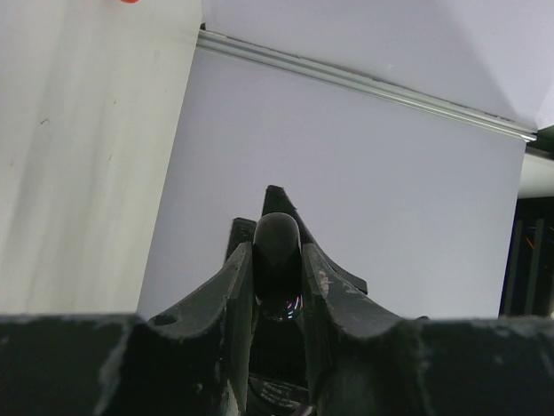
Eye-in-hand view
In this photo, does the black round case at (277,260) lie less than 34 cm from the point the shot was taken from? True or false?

True.

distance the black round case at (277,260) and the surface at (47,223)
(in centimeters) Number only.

20.0

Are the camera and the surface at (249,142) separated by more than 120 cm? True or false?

False.

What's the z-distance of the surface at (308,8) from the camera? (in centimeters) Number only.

65.1

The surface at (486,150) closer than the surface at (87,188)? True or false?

False.

